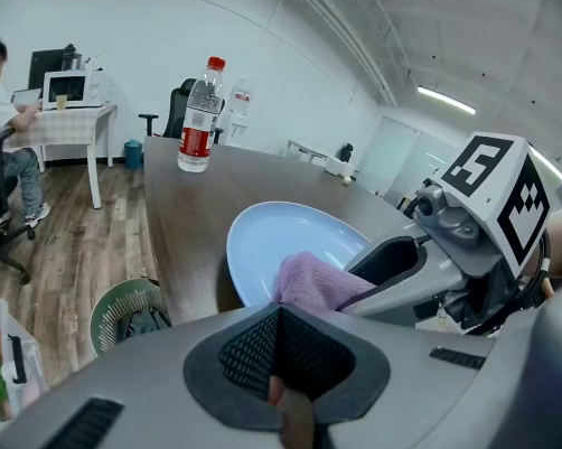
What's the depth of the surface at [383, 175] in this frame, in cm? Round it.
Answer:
Around 448 cm.
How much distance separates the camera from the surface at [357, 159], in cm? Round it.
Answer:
Around 475 cm.
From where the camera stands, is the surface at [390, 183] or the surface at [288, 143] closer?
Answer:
The surface at [288, 143].
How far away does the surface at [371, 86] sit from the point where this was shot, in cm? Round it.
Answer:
Around 347 cm.
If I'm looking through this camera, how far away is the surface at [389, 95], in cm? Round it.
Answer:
Around 356 cm.
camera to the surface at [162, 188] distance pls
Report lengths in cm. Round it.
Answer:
Around 24 cm.
